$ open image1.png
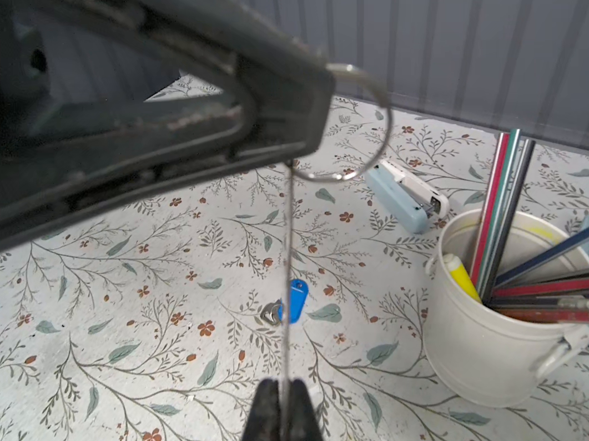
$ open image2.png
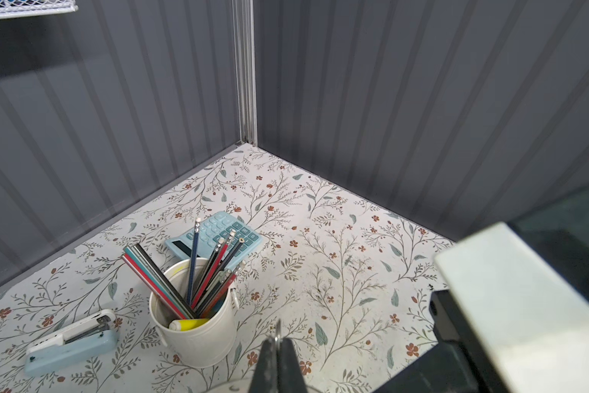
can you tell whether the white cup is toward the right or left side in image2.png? Left.
